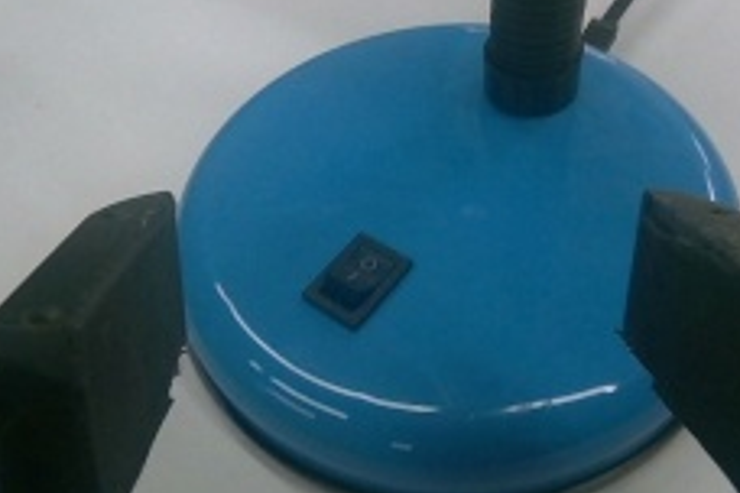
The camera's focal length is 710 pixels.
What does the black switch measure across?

19 mm

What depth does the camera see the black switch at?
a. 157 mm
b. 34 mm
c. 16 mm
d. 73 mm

a.

